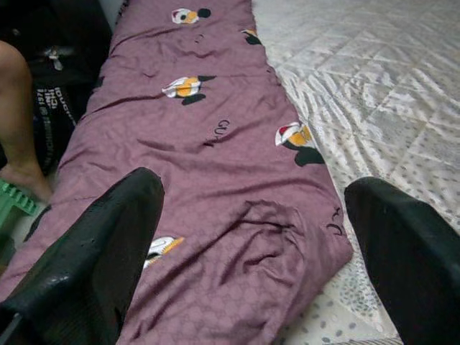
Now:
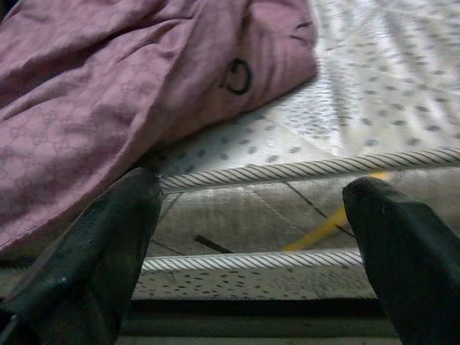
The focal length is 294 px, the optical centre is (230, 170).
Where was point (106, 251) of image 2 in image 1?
on the gripper
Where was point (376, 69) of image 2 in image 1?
hidden
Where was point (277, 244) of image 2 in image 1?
out of view
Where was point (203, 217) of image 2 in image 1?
out of view
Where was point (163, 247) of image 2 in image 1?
out of view
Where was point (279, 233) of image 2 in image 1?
out of view
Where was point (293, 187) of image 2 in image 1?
out of view
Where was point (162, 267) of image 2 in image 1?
out of view
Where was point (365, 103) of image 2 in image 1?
hidden
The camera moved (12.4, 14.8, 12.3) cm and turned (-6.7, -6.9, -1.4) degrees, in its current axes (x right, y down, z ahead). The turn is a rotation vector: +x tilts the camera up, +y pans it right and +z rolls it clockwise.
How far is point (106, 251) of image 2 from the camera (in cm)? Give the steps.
Match in image 1: it moves with the camera, so can't triangulate
Depth by eye ≈ 6.2 cm
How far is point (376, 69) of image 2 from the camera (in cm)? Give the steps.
Match in image 1: hidden, so can't triangulate
Depth by eye ≈ 22.9 cm
